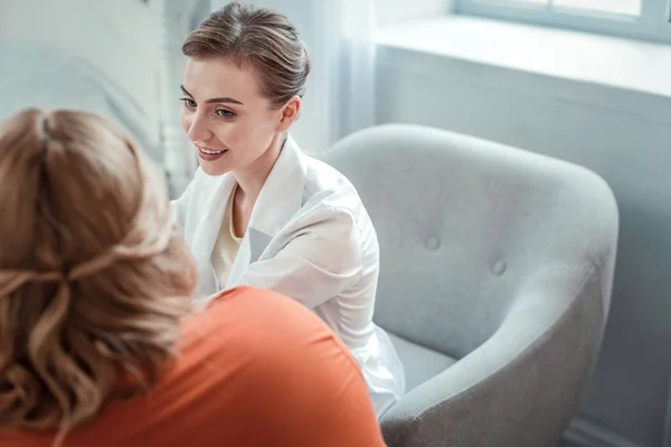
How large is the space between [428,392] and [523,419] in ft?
0.78

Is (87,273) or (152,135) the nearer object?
(87,273)

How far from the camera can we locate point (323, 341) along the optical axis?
3.45 feet

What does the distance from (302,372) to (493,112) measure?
1.18 meters

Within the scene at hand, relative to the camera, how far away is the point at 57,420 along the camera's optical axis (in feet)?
2.81

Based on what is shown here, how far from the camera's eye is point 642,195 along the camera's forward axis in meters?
1.85

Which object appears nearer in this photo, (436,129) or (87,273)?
(87,273)

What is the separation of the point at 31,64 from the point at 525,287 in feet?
4.61

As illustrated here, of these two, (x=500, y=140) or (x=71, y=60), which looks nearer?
(x=500, y=140)

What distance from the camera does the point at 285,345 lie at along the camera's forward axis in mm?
991

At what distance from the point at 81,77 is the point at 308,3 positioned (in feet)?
2.29

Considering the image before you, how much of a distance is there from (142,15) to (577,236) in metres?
1.32

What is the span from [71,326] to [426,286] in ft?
3.56

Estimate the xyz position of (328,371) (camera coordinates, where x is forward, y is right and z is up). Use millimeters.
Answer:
(1033, -8, -166)

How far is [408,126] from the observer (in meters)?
1.97

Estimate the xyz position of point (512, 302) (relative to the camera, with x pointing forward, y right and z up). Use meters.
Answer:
(1.70, 0.33, -0.14)

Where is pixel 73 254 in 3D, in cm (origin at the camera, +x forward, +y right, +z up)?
(84, -24, -3)

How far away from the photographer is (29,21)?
2.35 metres

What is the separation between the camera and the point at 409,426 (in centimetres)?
135

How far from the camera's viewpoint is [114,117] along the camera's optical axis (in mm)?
2490

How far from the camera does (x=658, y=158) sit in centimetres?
181

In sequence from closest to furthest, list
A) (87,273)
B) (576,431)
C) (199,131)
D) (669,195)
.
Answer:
1. (87,273)
2. (199,131)
3. (669,195)
4. (576,431)

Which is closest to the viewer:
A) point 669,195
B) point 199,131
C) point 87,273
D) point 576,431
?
point 87,273
